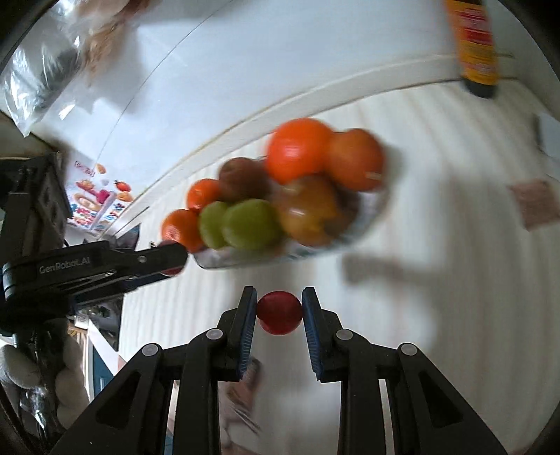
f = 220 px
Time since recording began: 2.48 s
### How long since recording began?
It has been 2.48 s since recording began.

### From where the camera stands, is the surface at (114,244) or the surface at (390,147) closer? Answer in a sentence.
It's the surface at (390,147).

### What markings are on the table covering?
Scattered dark reddish-brown motifs

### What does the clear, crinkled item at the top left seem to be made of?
Thin plastic

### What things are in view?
Black gripper fingers, a small dark red ball, a dish of round fruit, a pale cloth, another black robot arm and a clear bag are in view.

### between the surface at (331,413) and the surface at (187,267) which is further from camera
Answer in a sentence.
My answer is the surface at (187,267).

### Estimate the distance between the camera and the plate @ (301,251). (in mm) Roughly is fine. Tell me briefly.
Somewhere near 206 mm.

